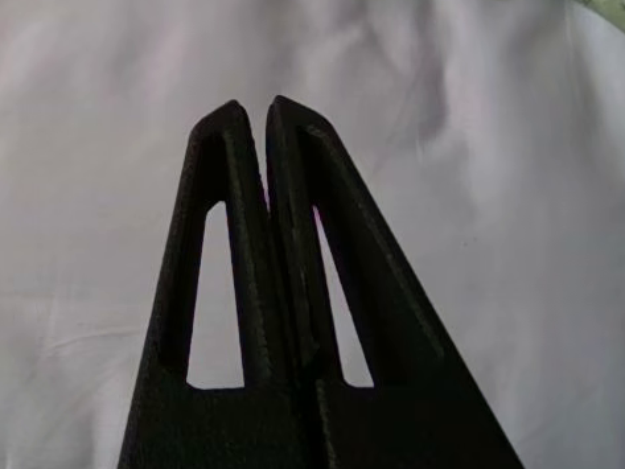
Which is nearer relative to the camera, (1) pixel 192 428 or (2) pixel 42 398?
(1) pixel 192 428

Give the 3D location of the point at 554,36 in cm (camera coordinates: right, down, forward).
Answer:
(10.5, -8.9, 39.0)

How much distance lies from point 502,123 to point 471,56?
0.038 m

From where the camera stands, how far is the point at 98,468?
25.7 centimetres

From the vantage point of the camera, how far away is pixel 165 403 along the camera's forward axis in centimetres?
8.3

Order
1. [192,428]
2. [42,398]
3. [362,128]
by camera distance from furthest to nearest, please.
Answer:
[362,128], [42,398], [192,428]

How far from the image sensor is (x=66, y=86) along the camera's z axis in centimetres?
32.7

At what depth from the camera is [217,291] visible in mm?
309

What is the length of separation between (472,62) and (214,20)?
0.112 metres

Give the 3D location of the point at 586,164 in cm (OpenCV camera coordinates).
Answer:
(10.4, -2.8, 34.9)

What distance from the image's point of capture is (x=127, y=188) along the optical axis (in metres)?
0.308

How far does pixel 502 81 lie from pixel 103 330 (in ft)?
0.654

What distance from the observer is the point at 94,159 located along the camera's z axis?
1.024 ft

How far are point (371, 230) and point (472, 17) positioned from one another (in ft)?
1.010

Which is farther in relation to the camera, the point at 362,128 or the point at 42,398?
the point at 362,128

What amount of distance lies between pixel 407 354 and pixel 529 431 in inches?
8.38

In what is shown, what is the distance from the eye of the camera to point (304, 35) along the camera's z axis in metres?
0.367

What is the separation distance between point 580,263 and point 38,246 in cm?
19.4

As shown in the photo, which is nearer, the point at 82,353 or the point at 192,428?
the point at 192,428

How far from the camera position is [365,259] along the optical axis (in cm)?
10.5

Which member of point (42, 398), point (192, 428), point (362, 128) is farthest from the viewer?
point (362, 128)

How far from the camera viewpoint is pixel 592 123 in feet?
1.190

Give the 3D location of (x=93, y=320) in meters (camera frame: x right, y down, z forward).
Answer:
(-0.074, 0.028, 0.280)
